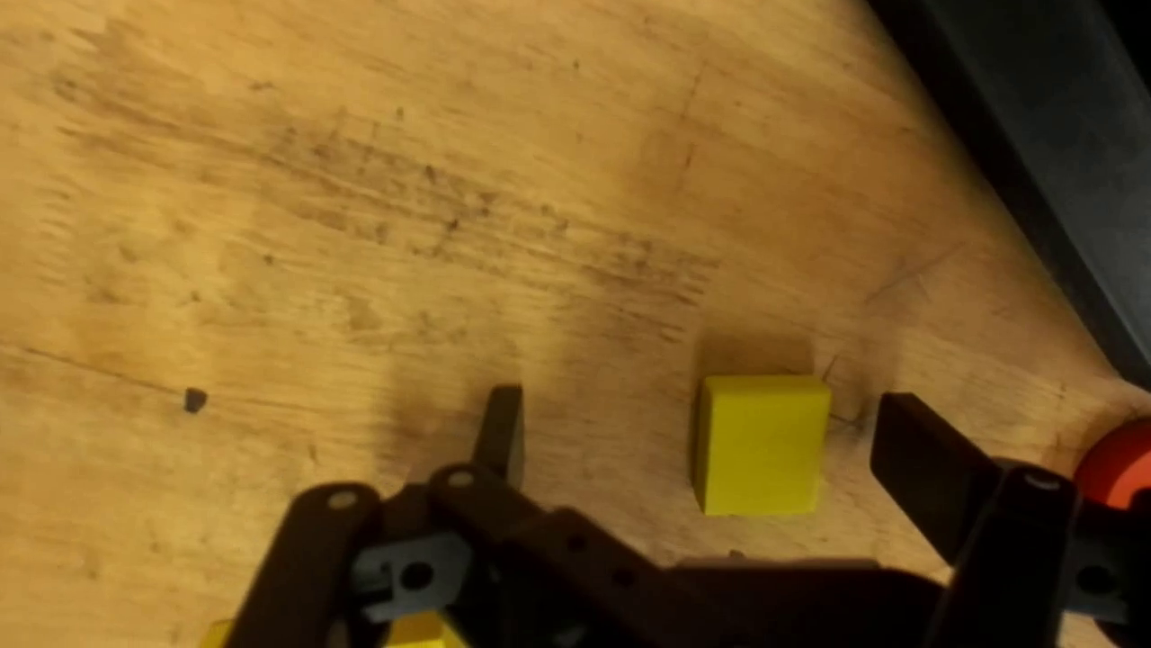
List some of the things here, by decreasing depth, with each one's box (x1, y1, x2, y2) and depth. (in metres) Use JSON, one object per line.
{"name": "yellow block", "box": [694, 375, 831, 516], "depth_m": 0.151}
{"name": "black plastic box", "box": [869, 0, 1151, 389], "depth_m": 0.124}

